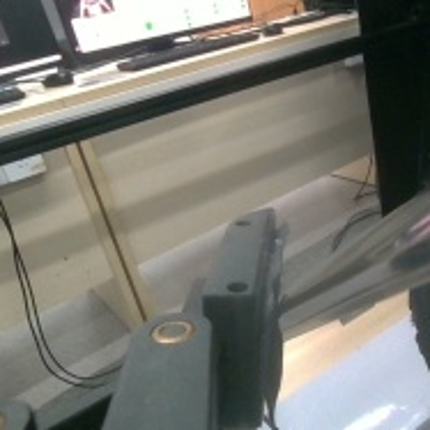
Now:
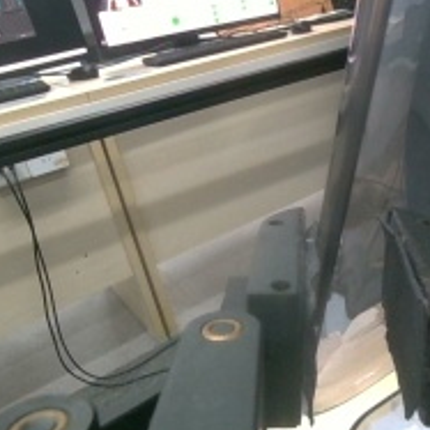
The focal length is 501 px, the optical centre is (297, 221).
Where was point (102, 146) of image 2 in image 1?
[78, 149]
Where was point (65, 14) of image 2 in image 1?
[38, 22]
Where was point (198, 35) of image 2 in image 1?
[173, 39]
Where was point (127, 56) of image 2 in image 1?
[103, 61]
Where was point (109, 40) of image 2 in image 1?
[83, 46]
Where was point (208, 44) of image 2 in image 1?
[180, 49]
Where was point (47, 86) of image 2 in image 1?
[22, 93]
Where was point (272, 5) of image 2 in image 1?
[244, 8]
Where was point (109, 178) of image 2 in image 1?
[86, 181]
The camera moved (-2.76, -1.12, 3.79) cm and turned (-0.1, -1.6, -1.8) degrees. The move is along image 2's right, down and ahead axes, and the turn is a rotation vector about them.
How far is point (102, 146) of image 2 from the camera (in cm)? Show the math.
In image 1: (78, 149)
Lens distortion: small
Without the rotation = (78, 149) rotated by (0.1, 1.6, 1.8) degrees = (97, 142)
Shift in x = 97 - 102 = -5 px, too small to triangulate
Estimated depth ~ 120.5 cm
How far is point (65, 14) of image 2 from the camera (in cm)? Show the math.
In image 1: (38, 22)
Lens distortion: small
Without the rotation = (38, 22) rotated by (0.1, 1.6, 1.8) degrees = (62, 16)
Shift in x = 62 - 65 = -3 px, too small to triangulate
Estimated depth ~ 136.0 cm
